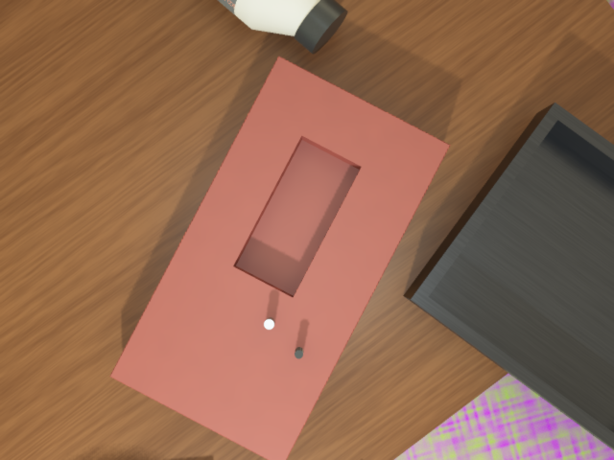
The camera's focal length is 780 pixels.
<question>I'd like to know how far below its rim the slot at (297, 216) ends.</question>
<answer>16 millimeters</answer>
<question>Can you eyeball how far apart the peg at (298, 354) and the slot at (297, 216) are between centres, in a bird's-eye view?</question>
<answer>73 millimeters</answer>
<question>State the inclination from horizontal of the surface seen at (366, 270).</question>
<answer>0°</answer>
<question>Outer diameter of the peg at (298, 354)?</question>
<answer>5 millimeters</answer>
